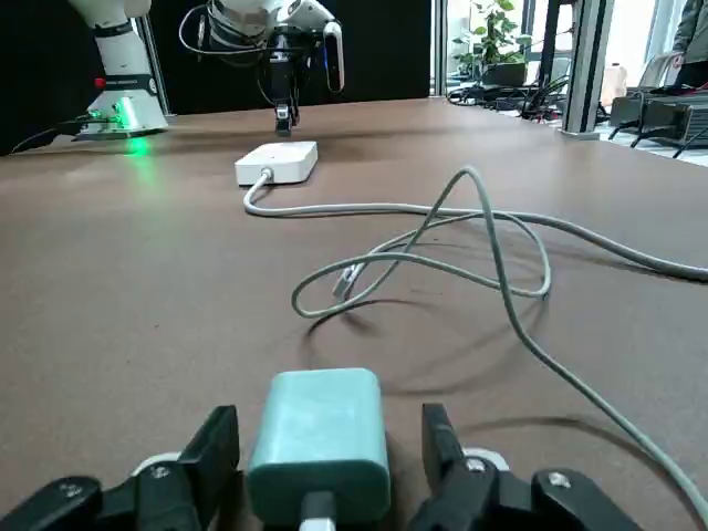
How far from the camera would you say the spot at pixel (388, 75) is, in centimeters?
165.6 centimeters.
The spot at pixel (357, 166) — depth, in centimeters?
60.5 centimeters.
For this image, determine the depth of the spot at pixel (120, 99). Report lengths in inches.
42.0 inches.
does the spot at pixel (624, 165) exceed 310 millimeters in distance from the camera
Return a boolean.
True
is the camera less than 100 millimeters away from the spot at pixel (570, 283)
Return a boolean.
False
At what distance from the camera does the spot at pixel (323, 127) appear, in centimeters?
104.0 centimeters.
